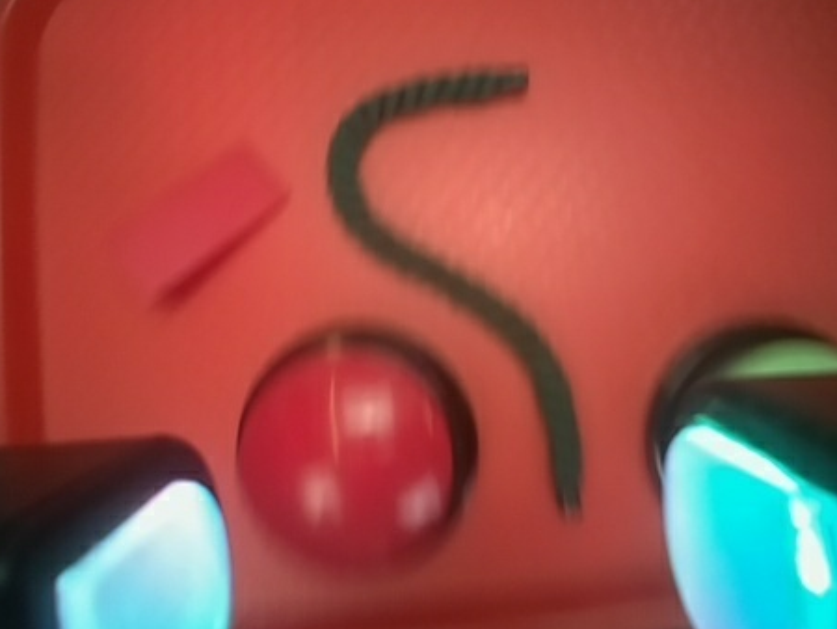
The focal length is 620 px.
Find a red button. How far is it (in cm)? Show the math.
Location: (352, 469)
Edge pixels: (246, 412), (460, 489)
Span in pixels = √((460 - 246)² + (489 - 412)²) = 227 px
Physical span ≈ 7.8 cm
Distance from the camera = focal length × physical span / span in pixels = 620 × 7.8 / 227 = 21.3 cm
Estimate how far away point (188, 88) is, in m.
0.246
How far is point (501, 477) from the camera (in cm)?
22.7
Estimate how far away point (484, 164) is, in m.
0.242
